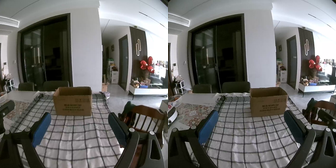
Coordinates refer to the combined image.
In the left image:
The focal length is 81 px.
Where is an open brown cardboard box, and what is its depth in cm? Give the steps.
Position in the image: (72, 101)
Endpoints: (53, 102), (91, 101)
Apparent span = √((91 - 53)² + (102 - 101)²) = 38 px
Real span ≈ 23.1 cm
Depth = focal length × real span / apparent span = 81 × 23.1 / 38 = 49.2 cm
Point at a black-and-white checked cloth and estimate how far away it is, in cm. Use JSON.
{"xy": [78, 135], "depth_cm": 35.8}
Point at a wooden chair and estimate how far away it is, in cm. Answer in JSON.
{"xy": [146, 119], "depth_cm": 40.4}
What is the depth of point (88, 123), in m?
0.44
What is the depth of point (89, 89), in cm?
56.7
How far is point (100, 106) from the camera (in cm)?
59.7
